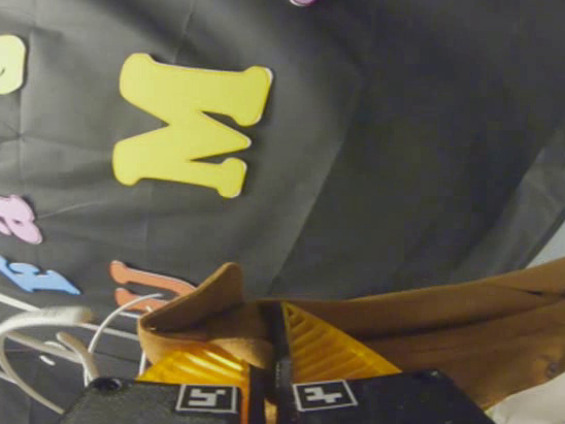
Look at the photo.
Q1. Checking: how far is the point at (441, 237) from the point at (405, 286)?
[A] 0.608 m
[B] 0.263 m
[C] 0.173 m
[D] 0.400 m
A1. [C] 0.173 m

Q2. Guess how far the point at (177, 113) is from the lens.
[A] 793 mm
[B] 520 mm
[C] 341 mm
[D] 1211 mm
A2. [B] 520 mm

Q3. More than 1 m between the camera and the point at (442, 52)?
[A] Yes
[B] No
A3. [B] No

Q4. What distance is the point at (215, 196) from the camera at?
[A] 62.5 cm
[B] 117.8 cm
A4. [A] 62.5 cm

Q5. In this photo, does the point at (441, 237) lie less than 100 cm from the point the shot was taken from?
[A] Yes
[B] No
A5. [A] Yes

